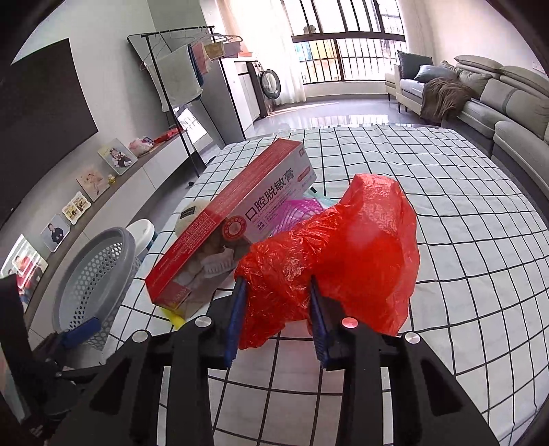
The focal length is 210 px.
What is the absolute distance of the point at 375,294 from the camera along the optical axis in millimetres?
98

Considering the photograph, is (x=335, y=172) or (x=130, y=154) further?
(x=130, y=154)

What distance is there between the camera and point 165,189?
156.8 cm

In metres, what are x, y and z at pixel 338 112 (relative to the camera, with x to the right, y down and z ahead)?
(0.766, -1.479, 2.176)

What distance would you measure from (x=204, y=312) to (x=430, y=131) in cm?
61.8

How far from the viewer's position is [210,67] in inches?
39.69

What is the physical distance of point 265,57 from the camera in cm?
227.7

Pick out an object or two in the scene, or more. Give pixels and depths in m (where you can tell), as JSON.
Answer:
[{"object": "checked tabletop", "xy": [446, 240], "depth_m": 0.183}, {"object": "grey basket", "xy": [92, 274]}, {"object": "red plastic bag", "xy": [343, 254], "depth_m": 0.106}]

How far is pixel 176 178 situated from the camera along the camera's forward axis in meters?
1.659

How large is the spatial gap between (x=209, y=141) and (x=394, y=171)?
1802mm

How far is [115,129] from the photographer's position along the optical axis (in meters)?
1.005

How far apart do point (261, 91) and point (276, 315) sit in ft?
9.588

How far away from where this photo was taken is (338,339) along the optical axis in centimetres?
7.0

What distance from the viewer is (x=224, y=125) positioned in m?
1.747

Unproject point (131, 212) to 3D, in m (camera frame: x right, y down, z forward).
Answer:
(-0.787, -0.116, 0.961)

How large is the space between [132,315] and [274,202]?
22.6 cm

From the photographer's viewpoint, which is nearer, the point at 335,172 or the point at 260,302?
the point at 260,302

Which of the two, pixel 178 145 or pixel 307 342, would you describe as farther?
pixel 178 145
